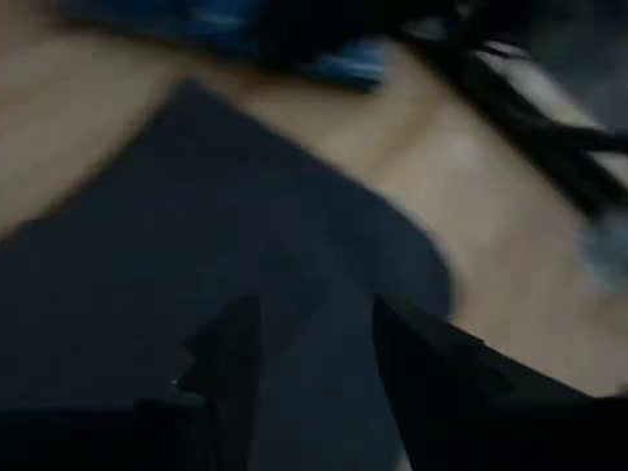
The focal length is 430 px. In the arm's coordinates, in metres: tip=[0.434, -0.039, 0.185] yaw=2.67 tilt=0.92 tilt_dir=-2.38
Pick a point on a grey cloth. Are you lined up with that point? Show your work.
Grey cloth: at (215, 220)
Where the gripper would land if lowered vertically: (185, 402)
Error right in the image ≈ 0.008 m
Error up in the image ≈ 0.128 m
Image right, in the arm's axes = (cos(yaw), sin(yaw)) = (cos(2.67), sin(2.67)) = (-0.891, 0.454)
Image up, in the arm's axes = (-sin(yaw), cos(yaw)) = (-0.454, -0.891)
Move = error right × image right + error up × image up = 0.008 × (-0.891, 0.454) + 0.128 × (-0.454, -0.891) = (-0.065, -0.110) m
Target = tip + move = (0.434, -0.039) + (-0.065, -0.110) = (0.369, -0.149) m
Length of the move = √((-0.065)² + (-0.110)²) = 0.128 m
Lined up (within 0.02 m)? 0.128 ≥ 0.02, so no
